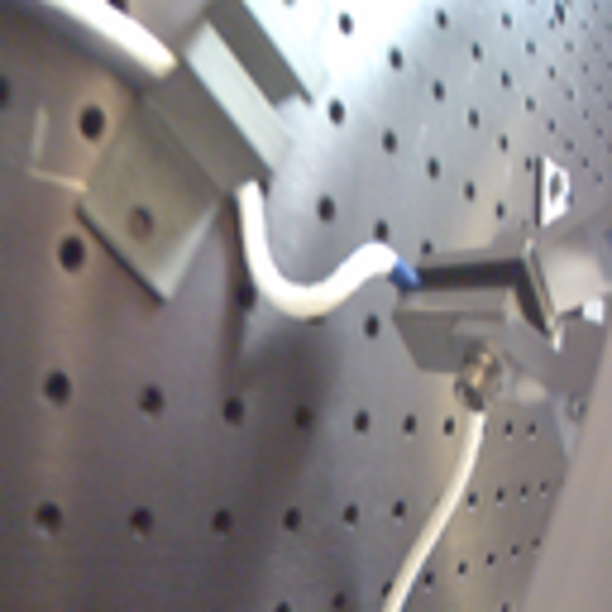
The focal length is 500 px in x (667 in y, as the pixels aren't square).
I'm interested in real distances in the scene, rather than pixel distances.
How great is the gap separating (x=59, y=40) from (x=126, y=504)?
90 mm

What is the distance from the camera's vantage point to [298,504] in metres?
0.155

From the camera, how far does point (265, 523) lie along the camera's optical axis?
147mm

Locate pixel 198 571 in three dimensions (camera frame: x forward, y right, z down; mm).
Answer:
(134, -32, 56)

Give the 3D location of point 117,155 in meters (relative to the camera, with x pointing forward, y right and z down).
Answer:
(0.114, -0.047, -0.028)

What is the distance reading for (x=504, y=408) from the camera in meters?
0.225

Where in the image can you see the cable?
(298, 294)

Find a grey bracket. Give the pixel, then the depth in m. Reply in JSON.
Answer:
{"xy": [150, 179], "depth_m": 0.119}

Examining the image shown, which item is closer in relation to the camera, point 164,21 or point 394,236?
point 164,21

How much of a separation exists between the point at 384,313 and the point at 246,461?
0.208ft

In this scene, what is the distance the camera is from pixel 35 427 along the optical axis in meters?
0.107

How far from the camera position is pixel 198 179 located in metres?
0.127

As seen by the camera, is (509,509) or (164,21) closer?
(164,21)

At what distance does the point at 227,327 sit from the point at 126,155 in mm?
45

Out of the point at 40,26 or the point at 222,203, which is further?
the point at 222,203

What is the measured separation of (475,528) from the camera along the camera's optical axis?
8.46 inches

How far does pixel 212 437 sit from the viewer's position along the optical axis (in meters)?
0.136

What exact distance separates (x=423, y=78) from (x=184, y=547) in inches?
5.91

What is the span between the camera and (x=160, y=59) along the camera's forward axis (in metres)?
0.121
